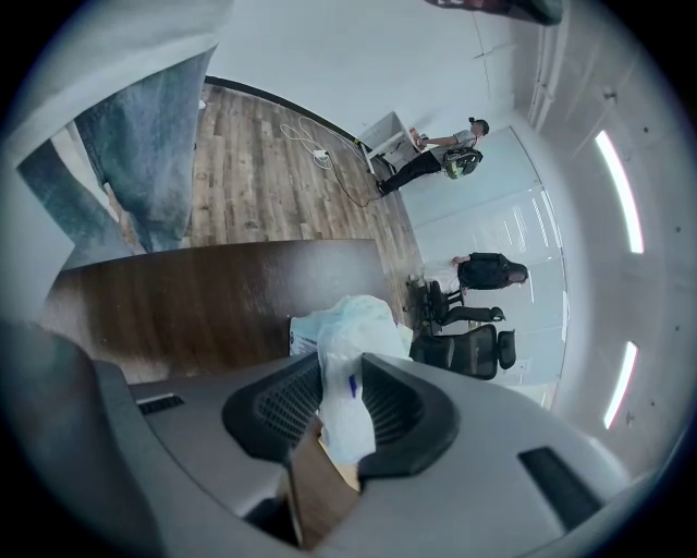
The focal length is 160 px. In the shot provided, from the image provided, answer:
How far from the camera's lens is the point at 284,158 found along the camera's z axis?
1179 millimetres

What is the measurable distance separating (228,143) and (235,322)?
4.600 feet

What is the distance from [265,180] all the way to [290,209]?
28.7cm

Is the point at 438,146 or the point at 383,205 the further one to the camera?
the point at 383,205

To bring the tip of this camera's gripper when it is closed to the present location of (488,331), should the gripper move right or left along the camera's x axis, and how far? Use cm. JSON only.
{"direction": "right", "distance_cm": 108.2}

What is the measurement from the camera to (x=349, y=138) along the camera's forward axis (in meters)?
2.018

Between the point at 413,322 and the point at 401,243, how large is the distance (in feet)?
3.859

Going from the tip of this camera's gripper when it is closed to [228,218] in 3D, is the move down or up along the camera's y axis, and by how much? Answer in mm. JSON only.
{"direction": "up", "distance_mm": 385}

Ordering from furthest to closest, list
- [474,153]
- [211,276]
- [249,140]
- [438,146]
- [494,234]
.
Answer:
[494,234]
[438,146]
[474,153]
[249,140]
[211,276]

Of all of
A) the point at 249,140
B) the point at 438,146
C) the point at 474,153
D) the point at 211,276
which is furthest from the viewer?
the point at 438,146

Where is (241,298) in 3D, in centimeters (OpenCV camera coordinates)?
(-12.4, 2.7, 17.3)

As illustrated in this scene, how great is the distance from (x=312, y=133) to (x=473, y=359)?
8.839ft

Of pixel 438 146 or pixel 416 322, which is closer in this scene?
pixel 438 146

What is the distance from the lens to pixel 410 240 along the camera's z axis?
2725 mm

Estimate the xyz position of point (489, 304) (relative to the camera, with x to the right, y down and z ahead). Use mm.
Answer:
(2319, 479, 2161)

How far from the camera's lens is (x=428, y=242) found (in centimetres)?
278.7

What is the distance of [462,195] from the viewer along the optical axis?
224.7cm

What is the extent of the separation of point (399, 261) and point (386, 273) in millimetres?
455

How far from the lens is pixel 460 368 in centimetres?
108.5

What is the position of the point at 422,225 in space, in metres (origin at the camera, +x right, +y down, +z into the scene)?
(1.387, -0.923, 2.812)

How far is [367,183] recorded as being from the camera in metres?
2.079

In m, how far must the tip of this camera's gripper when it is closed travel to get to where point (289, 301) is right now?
0.129

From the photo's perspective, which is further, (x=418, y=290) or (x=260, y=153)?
(x=418, y=290)

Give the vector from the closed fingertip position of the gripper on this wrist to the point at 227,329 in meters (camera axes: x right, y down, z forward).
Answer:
(-0.127, 0.008, 0.049)

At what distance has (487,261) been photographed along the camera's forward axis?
1662 mm

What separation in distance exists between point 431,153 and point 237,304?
231.4 centimetres

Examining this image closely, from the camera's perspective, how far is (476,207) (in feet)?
7.025
